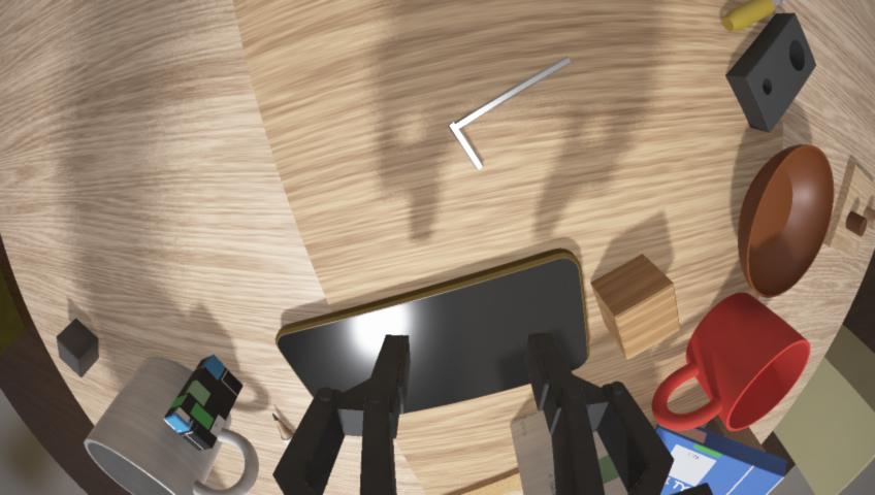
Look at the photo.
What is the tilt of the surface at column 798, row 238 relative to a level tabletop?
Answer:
Around 48°.
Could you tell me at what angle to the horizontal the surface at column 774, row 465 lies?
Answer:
Around 90°.
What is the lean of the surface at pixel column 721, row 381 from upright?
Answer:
Around 2°.
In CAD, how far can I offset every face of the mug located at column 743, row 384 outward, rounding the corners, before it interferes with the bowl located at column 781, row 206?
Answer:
Around 0.012 meters.
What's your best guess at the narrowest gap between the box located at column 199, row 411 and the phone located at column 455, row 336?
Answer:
Around 0.053 meters.
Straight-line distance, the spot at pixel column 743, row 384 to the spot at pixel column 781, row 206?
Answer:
Around 0.108 meters.
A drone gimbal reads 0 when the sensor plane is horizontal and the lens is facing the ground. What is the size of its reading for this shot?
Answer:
Around 25°.
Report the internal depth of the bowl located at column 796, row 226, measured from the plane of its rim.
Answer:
Around 0.024 meters.
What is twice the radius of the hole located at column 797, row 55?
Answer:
Around 0.017 meters.
